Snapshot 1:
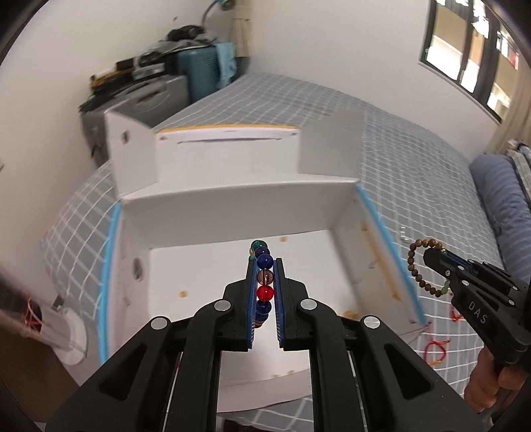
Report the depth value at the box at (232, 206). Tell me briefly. About 267 mm.
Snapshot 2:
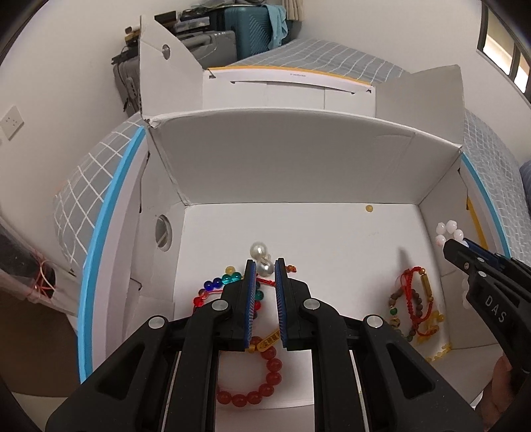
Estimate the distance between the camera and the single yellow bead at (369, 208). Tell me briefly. 234 mm or so.
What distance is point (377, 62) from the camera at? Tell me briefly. 648 mm from the camera.
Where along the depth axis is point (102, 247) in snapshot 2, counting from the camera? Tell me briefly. Around 84 mm.
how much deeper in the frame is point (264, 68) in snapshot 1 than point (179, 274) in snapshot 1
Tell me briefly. Just about 724 mm.
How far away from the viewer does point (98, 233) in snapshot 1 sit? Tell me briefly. Roughly 295 mm.
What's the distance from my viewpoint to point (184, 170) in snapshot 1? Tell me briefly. Its depth is about 425 mm.
